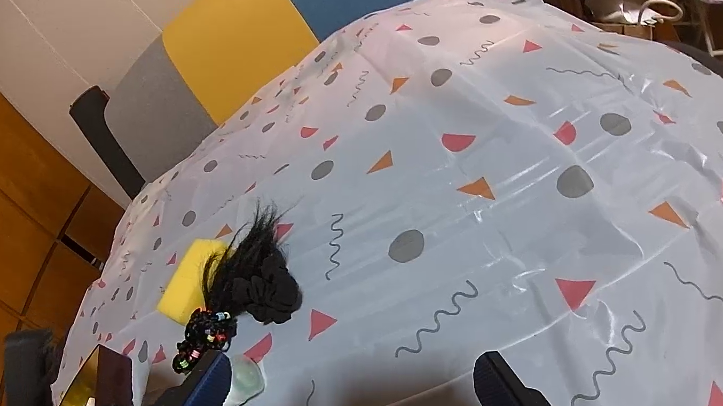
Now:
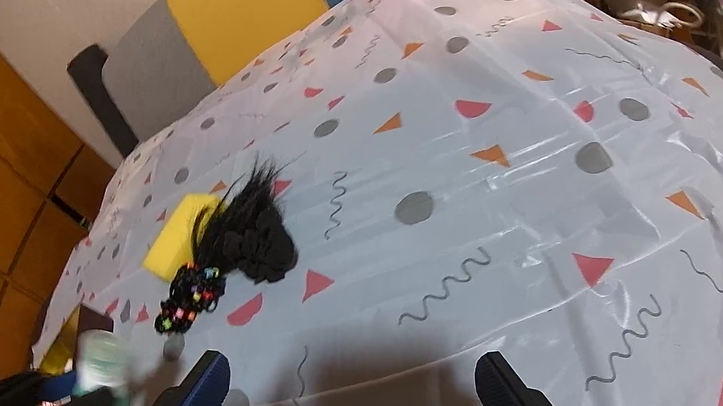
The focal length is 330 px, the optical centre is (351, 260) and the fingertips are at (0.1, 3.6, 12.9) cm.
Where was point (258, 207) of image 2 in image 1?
[262, 253]
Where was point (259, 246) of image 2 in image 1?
[265, 290]
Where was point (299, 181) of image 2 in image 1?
[300, 224]
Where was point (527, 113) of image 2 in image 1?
[510, 142]
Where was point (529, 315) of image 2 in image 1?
[515, 342]
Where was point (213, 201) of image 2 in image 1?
[220, 247]
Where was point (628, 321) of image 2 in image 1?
[612, 339]
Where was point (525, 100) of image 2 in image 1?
[507, 129]
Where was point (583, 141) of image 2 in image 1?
[564, 164]
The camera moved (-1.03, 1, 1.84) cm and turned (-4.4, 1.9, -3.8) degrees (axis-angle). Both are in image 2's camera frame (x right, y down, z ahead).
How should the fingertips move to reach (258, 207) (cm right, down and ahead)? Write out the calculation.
In image 1: (262, 253)
Lens distortion: too large to triangulate
Depth ≈ 28.0 cm
Right of the camera ≈ -8.3 cm
Down from the camera ≈ -4.7 cm
Offset = (right, down, depth) - fingertips = (-8.3, -4.7, 28.0) - (0.1, 3.6, 12.9) = (-8.4, -8.3, 15.1) cm
Is that point where the fingertips would close? no
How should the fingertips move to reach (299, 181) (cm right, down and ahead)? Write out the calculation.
In image 1: (300, 224)
Lens distortion: too large to triangulate
Depth ≈ 31.1 cm
Right of the camera ≈ -5.1 cm
Down from the camera ≈ -7.7 cm
Offset = (right, down, depth) - fingertips = (-5.1, -7.7, 31.1) - (0.1, 3.6, 12.9) = (-5.2, -11.3, 18.2) cm
Is that point where the fingertips would close? no
